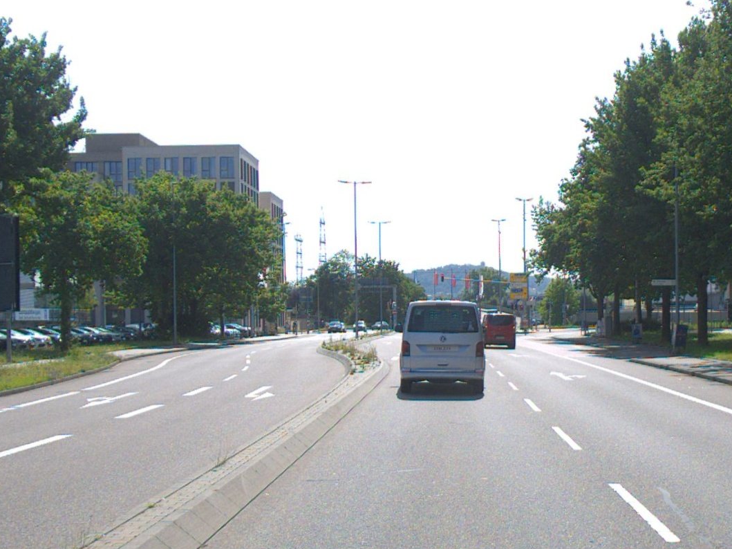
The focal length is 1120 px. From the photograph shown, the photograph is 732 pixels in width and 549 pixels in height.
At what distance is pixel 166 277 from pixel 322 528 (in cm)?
7170

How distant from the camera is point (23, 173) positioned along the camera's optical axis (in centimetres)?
3688

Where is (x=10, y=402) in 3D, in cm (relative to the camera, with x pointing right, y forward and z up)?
(-825, 2680, -287)

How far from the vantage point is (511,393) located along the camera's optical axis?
2418cm

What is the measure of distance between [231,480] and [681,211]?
42394 millimetres

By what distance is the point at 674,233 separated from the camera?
4815 cm

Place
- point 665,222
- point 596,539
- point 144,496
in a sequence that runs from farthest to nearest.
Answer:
1. point 665,222
2. point 144,496
3. point 596,539

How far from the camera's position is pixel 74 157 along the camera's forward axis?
40004 millimetres

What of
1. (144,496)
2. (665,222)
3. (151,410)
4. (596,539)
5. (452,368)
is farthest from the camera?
(665,222)

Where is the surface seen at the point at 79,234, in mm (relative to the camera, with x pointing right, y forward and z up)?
(-14180, 57155, 1854)

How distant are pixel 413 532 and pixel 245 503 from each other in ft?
5.90

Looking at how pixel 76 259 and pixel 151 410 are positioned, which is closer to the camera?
pixel 151 410

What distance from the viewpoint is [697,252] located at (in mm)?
48058

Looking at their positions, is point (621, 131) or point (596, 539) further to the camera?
point (621, 131)

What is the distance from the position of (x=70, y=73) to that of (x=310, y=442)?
91.2 ft

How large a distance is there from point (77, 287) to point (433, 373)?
38.0m

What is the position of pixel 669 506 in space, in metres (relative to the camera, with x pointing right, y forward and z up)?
(2.61, 9.37, -1.90)

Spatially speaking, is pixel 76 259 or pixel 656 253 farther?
pixel 656 253

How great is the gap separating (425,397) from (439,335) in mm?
1255

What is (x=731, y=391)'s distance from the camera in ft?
80.8

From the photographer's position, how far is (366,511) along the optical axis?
30.1 feet

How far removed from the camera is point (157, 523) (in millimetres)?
7733

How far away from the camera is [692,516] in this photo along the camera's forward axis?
871 centimetres
